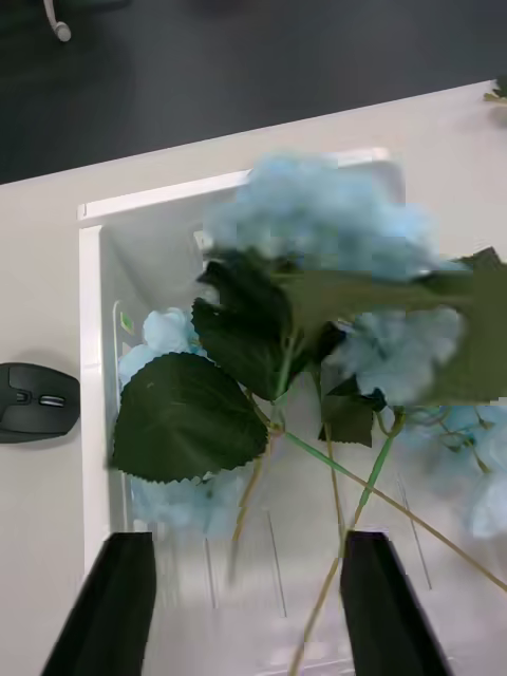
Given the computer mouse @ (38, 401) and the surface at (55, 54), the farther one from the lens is the surface at (55, 54).
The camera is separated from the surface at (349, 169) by 31.3 cm.
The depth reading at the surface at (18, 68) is 172.4 cm.
